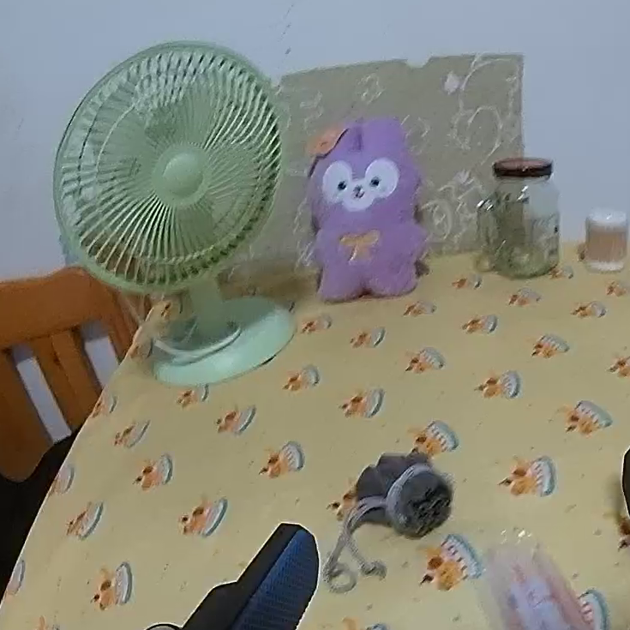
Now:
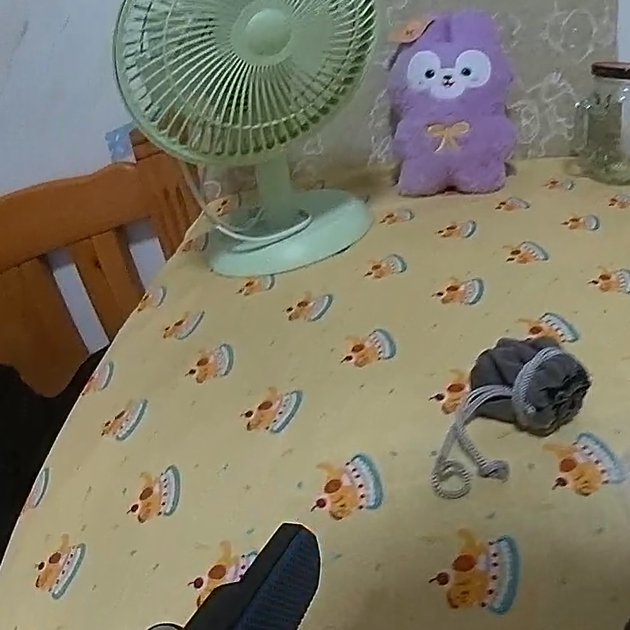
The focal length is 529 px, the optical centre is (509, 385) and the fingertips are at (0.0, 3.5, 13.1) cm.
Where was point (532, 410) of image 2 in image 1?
[403, 518]
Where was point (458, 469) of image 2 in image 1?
[344, 568]
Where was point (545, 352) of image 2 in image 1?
[412, 469]
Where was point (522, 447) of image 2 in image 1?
[399, 548]
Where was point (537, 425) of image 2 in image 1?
[410, 530]
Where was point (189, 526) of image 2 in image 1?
[140, 613]
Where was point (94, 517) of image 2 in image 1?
[64, 603]
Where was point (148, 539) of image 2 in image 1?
[109, 623]
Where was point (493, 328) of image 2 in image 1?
[386, 439]
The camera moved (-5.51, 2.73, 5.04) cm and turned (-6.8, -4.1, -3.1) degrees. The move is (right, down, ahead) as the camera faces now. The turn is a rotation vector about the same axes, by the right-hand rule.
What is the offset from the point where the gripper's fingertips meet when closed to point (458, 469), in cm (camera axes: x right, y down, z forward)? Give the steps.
In image 1: (344, 568)
Lens distortion: too large to triangulate
Depth ~ 25.6 cm
Right of the camera = (x - centre x) * depth / focal length = (458 - 509) * 25.6 / 529 = -2.5 cm
Down from the camera = (y - centre y) * depth / focal length = (469 - 385) * 25.6 / 529 = 4.1 cm
Offset = (right, down, depth) - fingertips = (-2.5, 4.1, 25.6) - (0.0, 3.5, 13.1) = (-2.5, 0.6, 12.5) cm
Would the fingertips close on that exact spot? no
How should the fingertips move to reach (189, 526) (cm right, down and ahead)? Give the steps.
In image 1: (140, 613)
Lens distortion: too large to triangulate
Depth ~ 22.6 cm
Right of the camera ~ -16.2 cm
Down from the camera ~ 7.2 cm
Offset = (right, down, depth) - fingertips = (-16.2, 7.2, 22.6) - (0.0, 3.5, 13.1) = (-16.2, 3.7, 9.5) cm
Would the fingertips close on that exact spot? no
